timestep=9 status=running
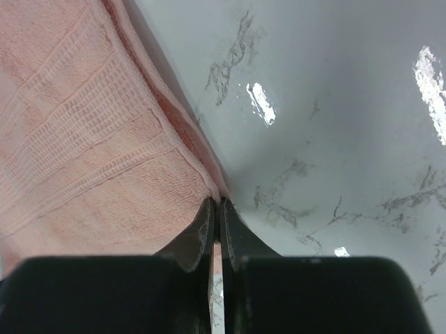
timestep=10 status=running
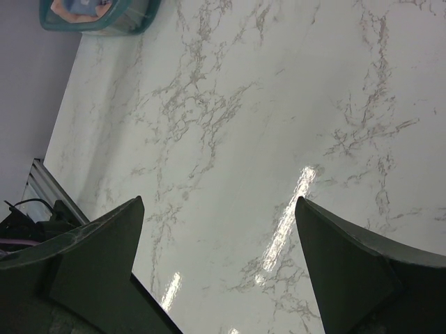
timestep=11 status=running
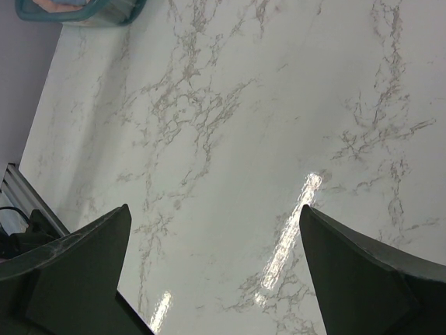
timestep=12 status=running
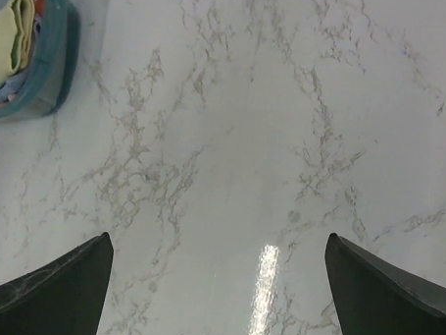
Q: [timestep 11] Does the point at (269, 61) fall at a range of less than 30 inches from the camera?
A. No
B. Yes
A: B
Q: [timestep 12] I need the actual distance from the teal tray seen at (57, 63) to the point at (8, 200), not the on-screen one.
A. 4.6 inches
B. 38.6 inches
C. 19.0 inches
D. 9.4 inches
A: D
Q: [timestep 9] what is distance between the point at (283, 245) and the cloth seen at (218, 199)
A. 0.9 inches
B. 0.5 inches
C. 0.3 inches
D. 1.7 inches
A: D
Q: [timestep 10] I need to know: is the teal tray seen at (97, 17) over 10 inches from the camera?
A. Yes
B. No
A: A
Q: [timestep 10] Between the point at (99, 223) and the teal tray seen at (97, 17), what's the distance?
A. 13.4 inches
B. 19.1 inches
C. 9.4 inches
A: B
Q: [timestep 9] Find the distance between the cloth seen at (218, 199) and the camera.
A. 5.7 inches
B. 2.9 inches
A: A
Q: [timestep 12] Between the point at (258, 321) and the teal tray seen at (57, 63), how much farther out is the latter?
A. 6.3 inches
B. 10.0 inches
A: A
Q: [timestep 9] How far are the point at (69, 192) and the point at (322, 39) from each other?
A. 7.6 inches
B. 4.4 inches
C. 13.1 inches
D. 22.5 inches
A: A
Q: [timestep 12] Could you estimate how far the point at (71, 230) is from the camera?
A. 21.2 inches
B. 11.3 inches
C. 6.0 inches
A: A
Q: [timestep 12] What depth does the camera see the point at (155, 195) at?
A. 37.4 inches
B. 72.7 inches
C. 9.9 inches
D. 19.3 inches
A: D
